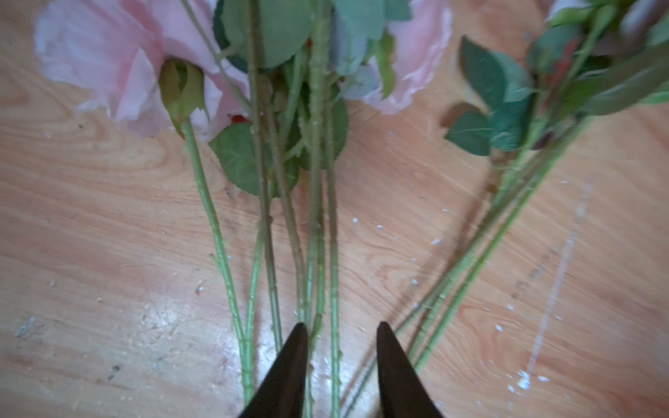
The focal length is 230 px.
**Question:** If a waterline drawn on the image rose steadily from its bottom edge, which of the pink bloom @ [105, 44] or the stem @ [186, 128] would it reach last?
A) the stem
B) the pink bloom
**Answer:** B

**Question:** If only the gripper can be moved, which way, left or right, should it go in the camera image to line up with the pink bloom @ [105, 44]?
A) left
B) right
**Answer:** A

